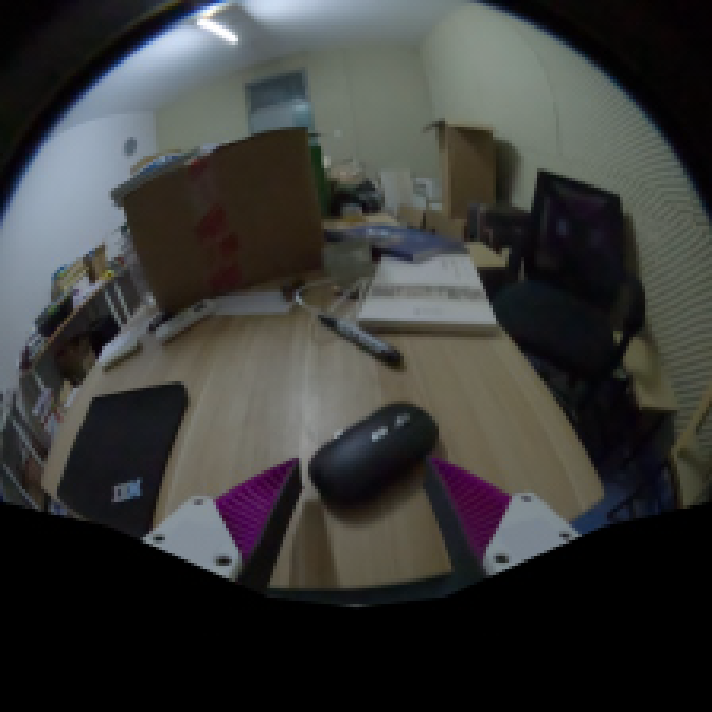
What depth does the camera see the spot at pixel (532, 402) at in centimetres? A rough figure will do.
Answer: approx. 23 centimetres
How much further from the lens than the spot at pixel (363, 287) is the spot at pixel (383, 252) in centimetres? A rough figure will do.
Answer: approx. 9 centimetres
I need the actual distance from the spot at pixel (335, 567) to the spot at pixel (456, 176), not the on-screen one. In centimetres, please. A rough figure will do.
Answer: approx. 212 centimetres
